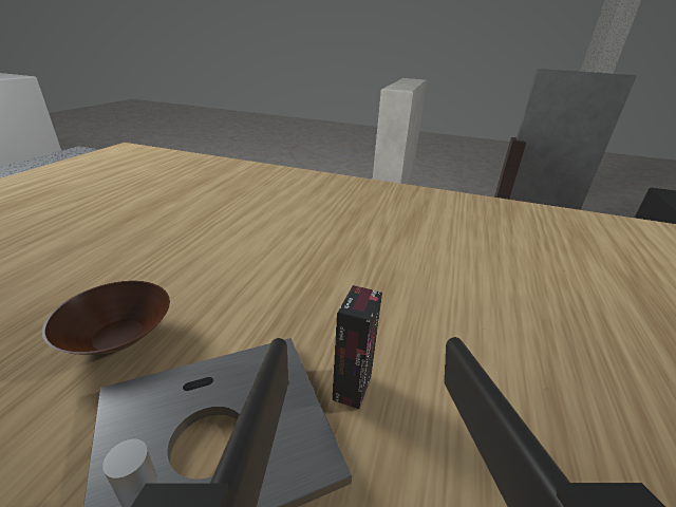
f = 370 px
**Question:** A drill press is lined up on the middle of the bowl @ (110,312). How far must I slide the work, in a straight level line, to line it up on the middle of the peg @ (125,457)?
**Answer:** About 0.157m

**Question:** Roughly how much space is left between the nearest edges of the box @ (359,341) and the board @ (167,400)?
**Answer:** About 0.012m

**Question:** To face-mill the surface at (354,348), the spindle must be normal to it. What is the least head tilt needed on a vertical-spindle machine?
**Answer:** About 90°

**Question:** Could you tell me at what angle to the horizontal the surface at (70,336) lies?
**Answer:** About 44°

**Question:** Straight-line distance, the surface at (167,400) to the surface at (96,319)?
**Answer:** About 0.127m

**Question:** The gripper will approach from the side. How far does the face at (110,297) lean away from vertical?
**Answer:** About 44°

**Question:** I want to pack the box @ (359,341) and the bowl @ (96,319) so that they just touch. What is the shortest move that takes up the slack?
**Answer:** About 0.152m

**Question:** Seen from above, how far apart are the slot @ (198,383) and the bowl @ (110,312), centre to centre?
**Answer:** About 0.105m

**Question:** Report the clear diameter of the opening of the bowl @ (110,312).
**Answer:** About 0.090m

